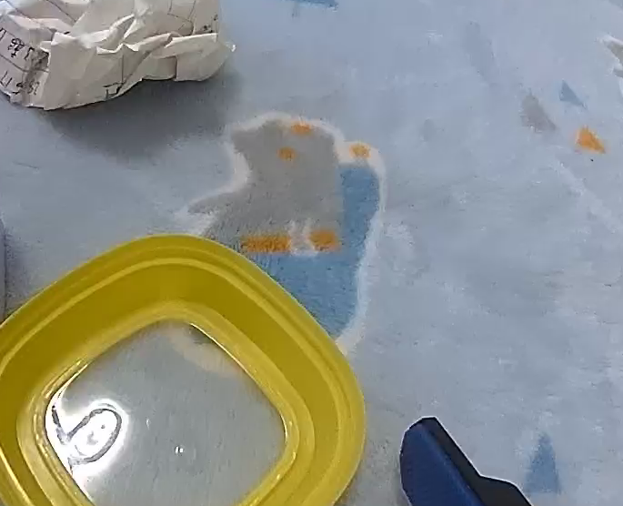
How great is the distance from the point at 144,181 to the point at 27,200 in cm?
3.3

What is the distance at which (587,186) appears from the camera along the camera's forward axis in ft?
0.655

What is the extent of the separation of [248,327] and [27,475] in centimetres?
5.9

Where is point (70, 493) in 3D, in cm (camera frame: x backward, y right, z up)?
(-10.0, -4.8, -5.0)

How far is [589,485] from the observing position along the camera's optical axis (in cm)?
13.3

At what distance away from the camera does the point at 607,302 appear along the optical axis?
17.0 centimetres

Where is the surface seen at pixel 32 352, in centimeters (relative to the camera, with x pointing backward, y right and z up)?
(-10.6, -5.8, -2.1)

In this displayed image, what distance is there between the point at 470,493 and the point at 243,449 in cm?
5.2

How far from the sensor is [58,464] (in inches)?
4.04

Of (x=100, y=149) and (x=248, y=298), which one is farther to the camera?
(x=100, y=149)

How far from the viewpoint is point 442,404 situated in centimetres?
13.5

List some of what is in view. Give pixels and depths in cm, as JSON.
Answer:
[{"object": "yellow square plastic lid", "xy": [167, 424], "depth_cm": 11.6}, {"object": "crumpled white paper", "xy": [99, 28], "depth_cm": 13.9}]

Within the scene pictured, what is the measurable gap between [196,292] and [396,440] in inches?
2.33

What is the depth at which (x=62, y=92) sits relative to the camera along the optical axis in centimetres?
14.2

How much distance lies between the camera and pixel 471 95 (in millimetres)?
211

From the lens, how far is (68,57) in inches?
5.20

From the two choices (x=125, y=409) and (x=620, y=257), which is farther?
(x=620, y=257)

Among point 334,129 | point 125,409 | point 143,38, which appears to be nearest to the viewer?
point 125,409
